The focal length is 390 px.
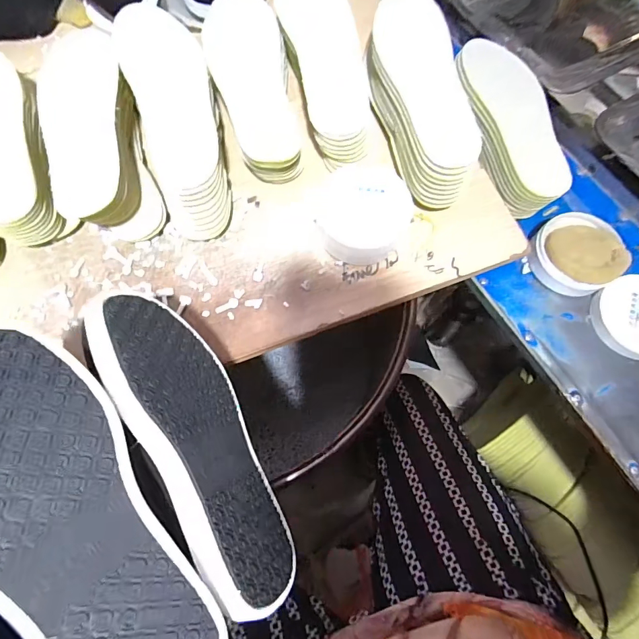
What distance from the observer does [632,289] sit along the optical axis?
48.7 cm

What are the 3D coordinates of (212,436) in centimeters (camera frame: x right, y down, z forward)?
(-7.9, 8.7, 28.9)

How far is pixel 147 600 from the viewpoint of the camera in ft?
0.72

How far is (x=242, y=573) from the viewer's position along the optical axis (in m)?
0.25

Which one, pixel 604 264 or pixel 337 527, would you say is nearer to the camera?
pixel 604 264

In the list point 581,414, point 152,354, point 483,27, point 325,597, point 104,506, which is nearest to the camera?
point 104,506

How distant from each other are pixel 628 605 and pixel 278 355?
737 millimetres

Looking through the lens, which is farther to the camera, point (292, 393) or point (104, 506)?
point (292, 393)

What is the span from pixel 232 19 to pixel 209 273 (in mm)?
313

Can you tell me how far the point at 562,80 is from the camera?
1.864ft

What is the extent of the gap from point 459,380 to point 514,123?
0.71 meters

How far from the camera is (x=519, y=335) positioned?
47.8cm

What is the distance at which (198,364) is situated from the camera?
31.8 cm

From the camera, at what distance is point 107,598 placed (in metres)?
0.21

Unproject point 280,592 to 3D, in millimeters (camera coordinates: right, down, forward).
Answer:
(-27, 187, 268)

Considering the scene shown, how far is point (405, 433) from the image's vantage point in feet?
1.66

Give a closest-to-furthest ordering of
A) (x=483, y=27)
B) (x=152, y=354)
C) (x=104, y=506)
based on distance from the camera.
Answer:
1. (x=104, y=506)
2. (x=152, y=354)
3. (x=483, y=27)

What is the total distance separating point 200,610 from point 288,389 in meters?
0.63

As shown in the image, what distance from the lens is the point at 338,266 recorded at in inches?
17.85

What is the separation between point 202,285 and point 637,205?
1.926ft

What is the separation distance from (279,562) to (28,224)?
15.77 inches

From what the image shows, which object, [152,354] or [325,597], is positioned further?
[325,597]

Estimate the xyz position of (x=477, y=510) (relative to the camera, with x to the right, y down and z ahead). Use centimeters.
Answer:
(17.2, 20.8, 42.6)
